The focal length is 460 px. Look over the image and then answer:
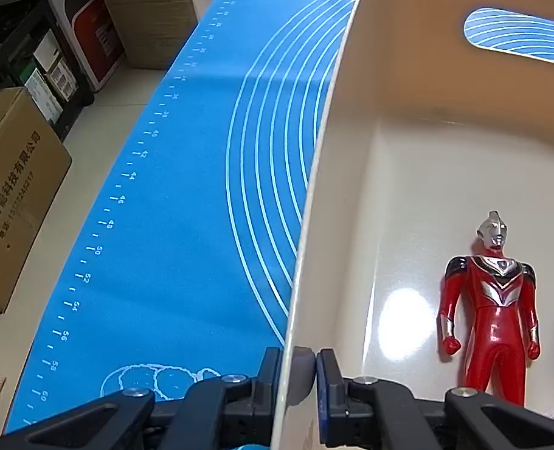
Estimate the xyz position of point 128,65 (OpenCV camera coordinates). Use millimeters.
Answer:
(-398, -427, 1115)

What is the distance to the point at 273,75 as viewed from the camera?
34.0 cm

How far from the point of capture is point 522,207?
25.3 centimetres

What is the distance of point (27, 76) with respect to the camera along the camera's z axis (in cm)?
84.2

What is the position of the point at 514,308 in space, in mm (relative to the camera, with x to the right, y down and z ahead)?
(119, 41, 203)

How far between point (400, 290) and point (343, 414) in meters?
0.15

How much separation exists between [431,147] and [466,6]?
9.6 cm

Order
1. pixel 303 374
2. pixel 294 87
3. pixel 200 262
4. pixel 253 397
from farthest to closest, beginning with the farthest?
pixel 294 87 → pixel 200 262 → pixel 303 374 → pixel 253 397

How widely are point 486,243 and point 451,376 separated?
0.08 metres

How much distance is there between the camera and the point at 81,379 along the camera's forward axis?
0.763 ft

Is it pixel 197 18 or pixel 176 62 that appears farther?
pixel 197 18

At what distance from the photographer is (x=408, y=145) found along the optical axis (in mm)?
285

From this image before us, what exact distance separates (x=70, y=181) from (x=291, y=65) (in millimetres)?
741

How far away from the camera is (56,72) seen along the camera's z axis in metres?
0.93

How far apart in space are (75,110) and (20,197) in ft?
1.04

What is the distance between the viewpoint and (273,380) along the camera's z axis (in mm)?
104

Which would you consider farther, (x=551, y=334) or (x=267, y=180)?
(x=267, y=180)

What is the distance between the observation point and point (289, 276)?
0.822 feet

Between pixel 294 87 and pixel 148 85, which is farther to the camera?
pixel 148 85

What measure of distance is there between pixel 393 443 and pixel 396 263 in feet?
0.59

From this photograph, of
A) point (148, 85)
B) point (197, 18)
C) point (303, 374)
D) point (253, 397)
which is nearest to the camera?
point (253, 397)

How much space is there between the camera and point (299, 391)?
115mm

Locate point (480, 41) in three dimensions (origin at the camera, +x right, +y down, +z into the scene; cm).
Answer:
(17.3, -16.2, 34.3)
